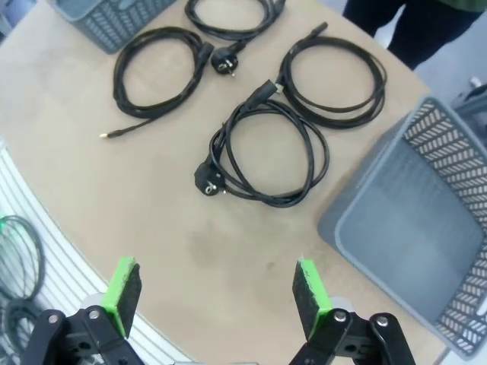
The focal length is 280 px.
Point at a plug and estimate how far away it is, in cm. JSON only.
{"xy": [208, 179], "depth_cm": 35.2}
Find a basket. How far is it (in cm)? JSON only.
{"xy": [406, 220], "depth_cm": 36.8}
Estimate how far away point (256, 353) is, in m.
0.360
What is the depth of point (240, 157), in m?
0.388
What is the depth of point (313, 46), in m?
0.402
